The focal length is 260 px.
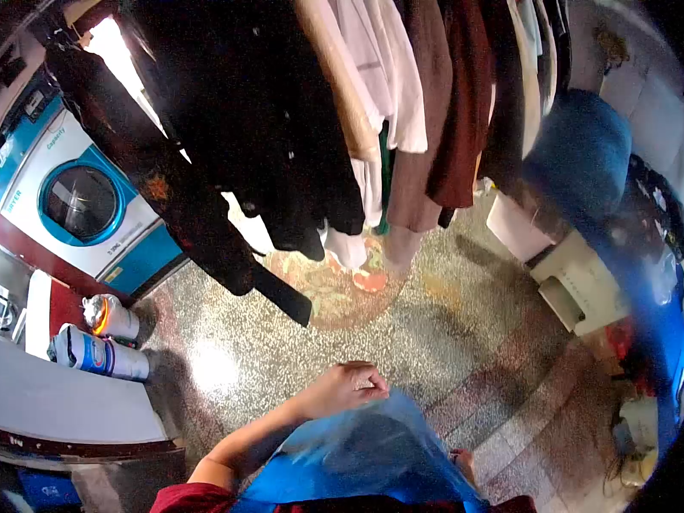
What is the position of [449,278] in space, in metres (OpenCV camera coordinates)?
(0.661, 0.136, 1.524)

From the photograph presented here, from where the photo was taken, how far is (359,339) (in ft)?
4.77

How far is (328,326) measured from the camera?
150.8cm

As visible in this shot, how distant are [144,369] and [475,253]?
98.73 inches

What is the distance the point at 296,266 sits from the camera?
5.656 ft

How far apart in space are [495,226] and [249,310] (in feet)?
5.72

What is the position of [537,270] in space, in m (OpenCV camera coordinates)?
(1.294, 0.109, 1.382)

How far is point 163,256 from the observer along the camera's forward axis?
1.82 m

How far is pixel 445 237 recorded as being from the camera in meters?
1.67

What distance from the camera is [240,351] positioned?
1489 millimetres

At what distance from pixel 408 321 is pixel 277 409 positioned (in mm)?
1258

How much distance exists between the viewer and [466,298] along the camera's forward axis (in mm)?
1460

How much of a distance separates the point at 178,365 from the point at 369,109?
1938mm

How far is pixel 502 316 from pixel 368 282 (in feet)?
2.91

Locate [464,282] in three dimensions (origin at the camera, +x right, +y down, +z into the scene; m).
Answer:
(0.764, 0.164, 1.510)

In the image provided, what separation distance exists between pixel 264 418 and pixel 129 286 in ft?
6.47

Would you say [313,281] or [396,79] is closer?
[396,79]

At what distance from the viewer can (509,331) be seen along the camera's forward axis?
4.345ft

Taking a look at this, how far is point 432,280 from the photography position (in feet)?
5.02
